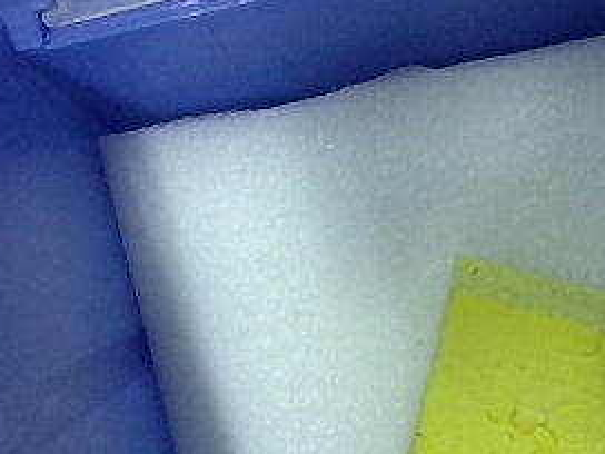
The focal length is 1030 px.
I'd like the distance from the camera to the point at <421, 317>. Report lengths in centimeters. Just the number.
27.8

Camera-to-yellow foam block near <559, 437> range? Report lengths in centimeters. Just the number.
21.4

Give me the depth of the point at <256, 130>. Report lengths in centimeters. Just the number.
28.1

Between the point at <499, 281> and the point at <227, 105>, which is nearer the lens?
point at <499, 281>

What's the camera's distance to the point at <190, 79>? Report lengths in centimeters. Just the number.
27.1

